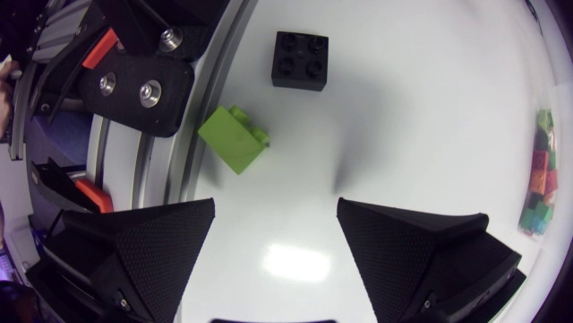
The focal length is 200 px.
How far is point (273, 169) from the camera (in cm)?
13.0
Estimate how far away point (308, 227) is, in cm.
13.0
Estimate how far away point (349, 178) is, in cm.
12.8
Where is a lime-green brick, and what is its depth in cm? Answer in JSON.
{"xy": [237, 143], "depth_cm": 9.8}
